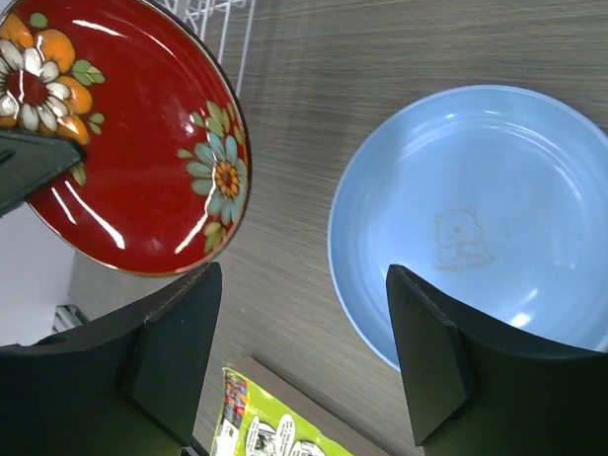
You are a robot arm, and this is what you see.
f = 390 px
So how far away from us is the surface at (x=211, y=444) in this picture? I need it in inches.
Close to 17.0 inches.
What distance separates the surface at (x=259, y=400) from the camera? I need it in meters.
The depth is 0.353 meters.
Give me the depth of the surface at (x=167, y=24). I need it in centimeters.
Around 17.2 centimeters.
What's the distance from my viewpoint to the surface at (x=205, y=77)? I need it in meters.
I'd estimate 0.181 meters.
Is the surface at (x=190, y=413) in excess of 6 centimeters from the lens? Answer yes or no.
Yes.
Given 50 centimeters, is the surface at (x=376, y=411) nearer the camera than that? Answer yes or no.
Yes.
